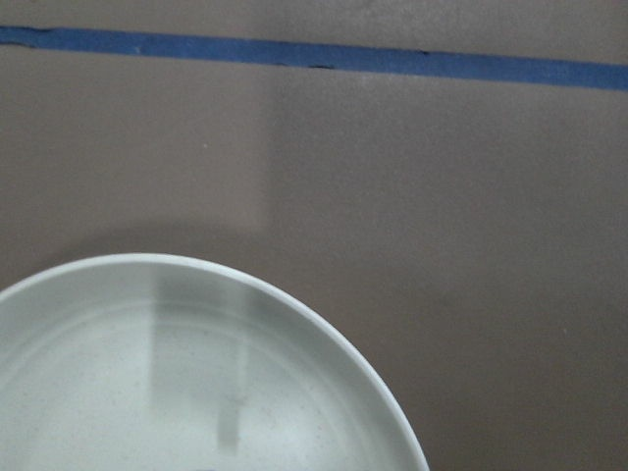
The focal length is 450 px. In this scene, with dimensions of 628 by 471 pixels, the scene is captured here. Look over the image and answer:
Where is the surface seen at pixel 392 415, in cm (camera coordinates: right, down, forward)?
(2.5, 5.9, 14.7)

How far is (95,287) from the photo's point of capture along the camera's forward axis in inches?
6.37

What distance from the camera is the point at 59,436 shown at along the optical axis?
17.2 cm

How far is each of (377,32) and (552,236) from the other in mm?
103

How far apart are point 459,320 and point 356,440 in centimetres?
5.8

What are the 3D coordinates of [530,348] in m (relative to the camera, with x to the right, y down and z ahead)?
(0.080, 0.043, 0.169)

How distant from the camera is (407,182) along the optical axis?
0.17 metres

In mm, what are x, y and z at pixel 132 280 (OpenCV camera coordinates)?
(-65, 16, 162)

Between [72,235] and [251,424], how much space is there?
0.344ft

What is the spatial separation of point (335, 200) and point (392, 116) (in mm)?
40

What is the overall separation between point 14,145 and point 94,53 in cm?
5.1

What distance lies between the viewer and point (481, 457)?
168 millimetres

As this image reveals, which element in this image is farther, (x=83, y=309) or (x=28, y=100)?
(x=28, y=100)

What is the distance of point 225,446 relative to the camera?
171 mm

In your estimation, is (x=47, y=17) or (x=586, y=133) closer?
(x=586, y=133)

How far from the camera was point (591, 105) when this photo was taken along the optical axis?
170 mm

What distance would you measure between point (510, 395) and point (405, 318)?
0.05 meters

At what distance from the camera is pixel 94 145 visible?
7.34 inches

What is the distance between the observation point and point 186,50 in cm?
18.5

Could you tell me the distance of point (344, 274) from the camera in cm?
17.5
